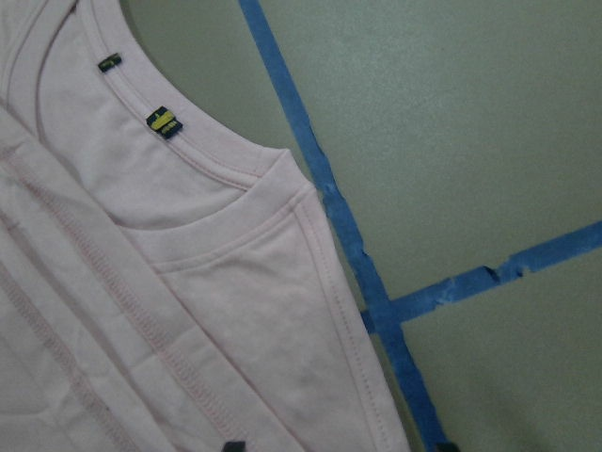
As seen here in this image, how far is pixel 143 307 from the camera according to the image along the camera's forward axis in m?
0.192

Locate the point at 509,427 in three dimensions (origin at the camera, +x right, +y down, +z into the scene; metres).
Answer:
(0.079, 0.077, 0.165)

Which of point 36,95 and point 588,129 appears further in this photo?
point 36,95

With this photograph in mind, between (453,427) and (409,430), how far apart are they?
0.055 ft

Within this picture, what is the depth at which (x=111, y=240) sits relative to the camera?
20.3 centimetres

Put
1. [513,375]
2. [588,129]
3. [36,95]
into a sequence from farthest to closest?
1. [36,95]
2. [588,129]
3. [513,375]

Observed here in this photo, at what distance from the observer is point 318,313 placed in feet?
0.602

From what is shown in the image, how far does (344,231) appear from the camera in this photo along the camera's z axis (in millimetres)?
193

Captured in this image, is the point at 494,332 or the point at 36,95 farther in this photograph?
the point at 36,95

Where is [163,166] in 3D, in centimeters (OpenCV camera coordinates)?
(-6.8, -2.8, 21.1)

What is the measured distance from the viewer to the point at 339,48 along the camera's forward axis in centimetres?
21.9

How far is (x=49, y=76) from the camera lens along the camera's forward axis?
23.4 centimetres

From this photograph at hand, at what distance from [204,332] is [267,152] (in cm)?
8.7

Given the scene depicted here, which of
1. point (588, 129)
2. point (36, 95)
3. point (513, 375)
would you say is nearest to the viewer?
point (513, 375)

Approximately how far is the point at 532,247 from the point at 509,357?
4.7 centimetres

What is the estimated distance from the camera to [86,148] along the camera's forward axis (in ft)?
0.720

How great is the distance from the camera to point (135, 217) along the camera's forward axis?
206 mm

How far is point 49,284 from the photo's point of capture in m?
0.201

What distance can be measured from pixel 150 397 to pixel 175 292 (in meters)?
0.044

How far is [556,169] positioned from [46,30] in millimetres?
274

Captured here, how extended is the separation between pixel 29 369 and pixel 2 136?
0.122 m

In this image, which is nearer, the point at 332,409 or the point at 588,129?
the point at 332,409

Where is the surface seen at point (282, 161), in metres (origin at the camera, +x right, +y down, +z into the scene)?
(-0.009, -0.029, 0.203)
